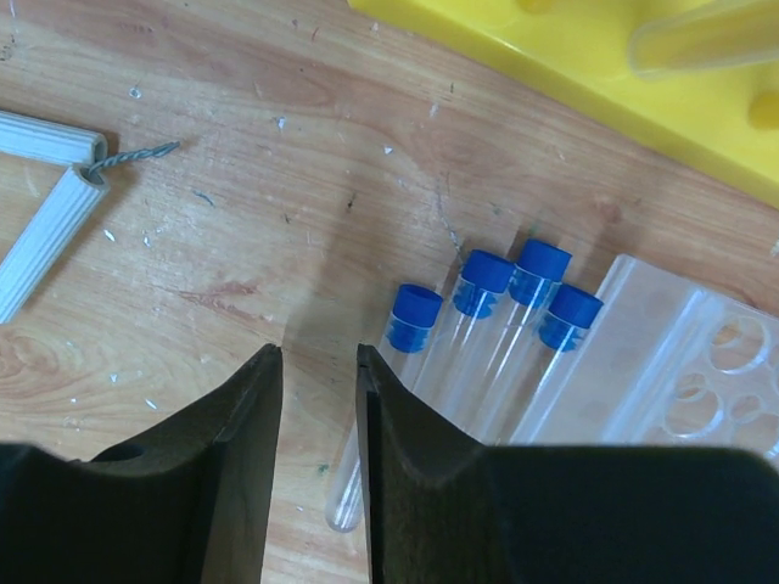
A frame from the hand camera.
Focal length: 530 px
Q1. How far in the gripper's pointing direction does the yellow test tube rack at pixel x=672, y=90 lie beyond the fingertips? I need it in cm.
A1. 3.4

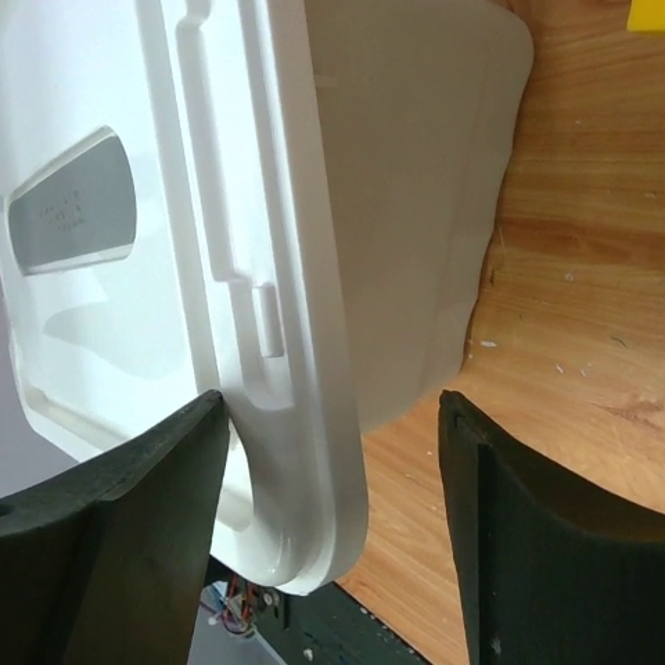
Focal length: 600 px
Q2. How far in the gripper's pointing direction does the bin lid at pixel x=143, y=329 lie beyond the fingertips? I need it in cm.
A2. 4.7

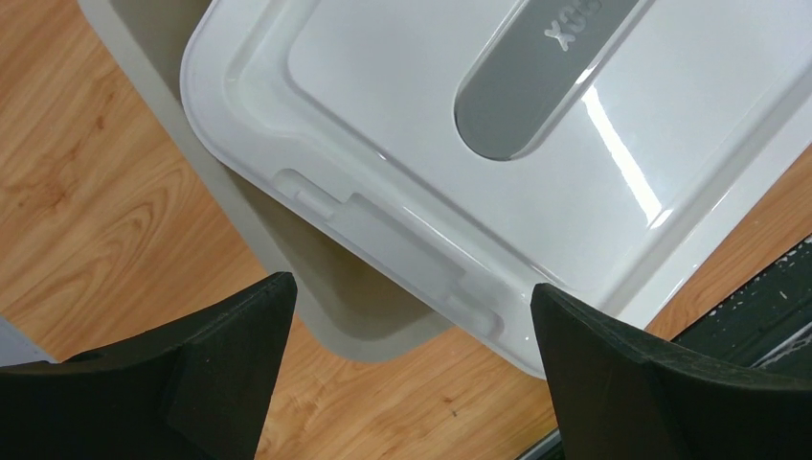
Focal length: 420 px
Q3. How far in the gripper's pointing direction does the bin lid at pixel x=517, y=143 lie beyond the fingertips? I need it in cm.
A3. 4.8

